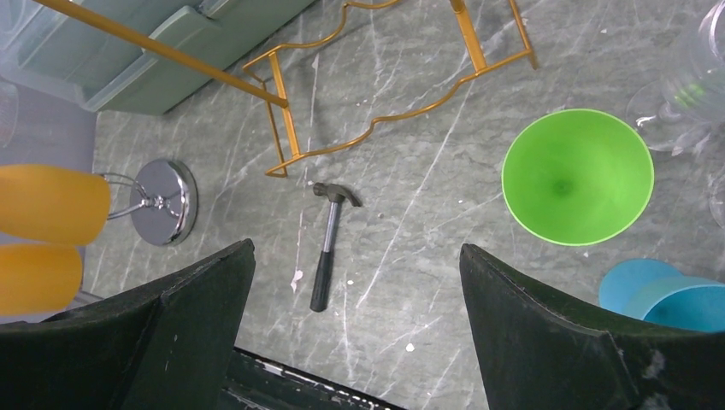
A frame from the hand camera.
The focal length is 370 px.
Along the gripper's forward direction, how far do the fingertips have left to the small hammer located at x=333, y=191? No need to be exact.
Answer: 23 cm
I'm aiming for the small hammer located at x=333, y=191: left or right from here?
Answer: Left
